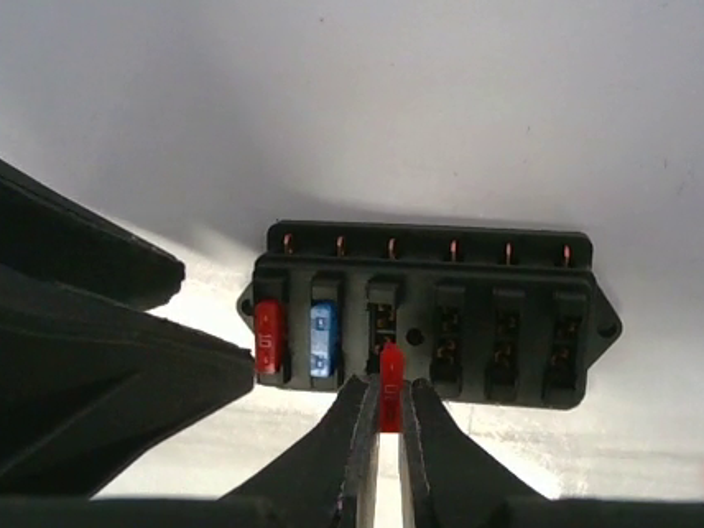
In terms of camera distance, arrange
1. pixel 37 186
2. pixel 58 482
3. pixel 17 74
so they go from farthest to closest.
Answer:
pixel 17 74, pixel 37 186, pixel 58 482

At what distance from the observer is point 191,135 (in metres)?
0.202

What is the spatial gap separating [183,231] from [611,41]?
0.136 metres

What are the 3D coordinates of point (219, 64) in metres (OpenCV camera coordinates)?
(-0.038, -0.057, 0.196)

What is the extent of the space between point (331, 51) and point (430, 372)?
94 mm

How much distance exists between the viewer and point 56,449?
12.8 cm

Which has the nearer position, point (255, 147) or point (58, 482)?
point (58, 482)

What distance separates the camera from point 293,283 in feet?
0.565

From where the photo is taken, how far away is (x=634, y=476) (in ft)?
0.634

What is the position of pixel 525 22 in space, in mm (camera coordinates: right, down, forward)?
(47, -65, 176)

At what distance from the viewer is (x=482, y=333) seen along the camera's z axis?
0.549 ft

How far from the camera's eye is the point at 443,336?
0.169 meters

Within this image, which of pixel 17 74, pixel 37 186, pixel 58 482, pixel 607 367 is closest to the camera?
pixel 58 482

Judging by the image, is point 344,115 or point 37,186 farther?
point 344,115

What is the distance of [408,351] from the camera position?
17.1 cm

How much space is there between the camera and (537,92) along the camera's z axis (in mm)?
178

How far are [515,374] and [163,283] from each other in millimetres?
101

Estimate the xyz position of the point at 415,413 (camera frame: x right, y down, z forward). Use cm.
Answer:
(1.1, 2.7, 11.4)

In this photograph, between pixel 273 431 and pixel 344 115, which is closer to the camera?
pixel 344 115

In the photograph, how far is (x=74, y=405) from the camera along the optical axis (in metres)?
0.127

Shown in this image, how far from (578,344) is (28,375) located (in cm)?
12.5

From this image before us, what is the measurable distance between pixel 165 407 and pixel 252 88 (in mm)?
98
